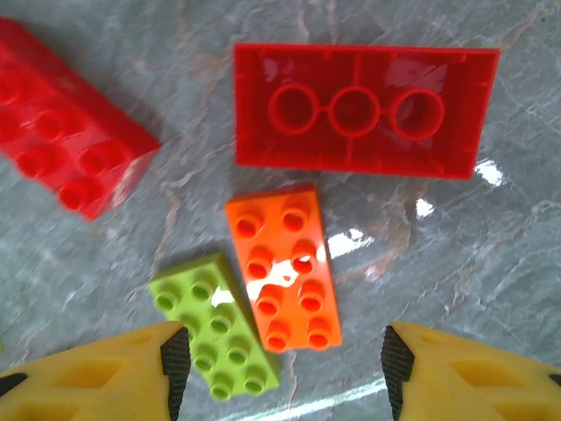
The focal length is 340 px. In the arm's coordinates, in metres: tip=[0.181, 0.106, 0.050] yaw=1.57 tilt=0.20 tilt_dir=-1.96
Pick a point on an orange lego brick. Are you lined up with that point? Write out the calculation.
Orange lego brick: pixel (275, 225)
Going straight down, the gripper lands at: (300, 276)
Offset right in the picture ≈ -0.009 m
Offset up in the picture ≈ 0.018 m
Picture right, in the arm's axes = (cos(yaw), sin(yaw)) = (cos(1.57), sin(1.57)) = (0.001, 1.000)
Picture up, in the arm's axes = (-sin(yaw), cos(yaw)) = (-1.000, 0.001)
Move = offset right × picture right + offset up × picture up = -0.009 × (0.001, 1.000) + 0.018 × (-1.000, 0.001) = (-0.018, -0.009) m
New position = tip + move = (0.181, 0.106) + (-0.018, -0.009) = (0.163, 0.097) m
Distance to move = √((-0.018)² + (-0.009)²) = 0.02012 m
Lined up (within 0.02 m)? 0.02012 ≥ 0.02, so no
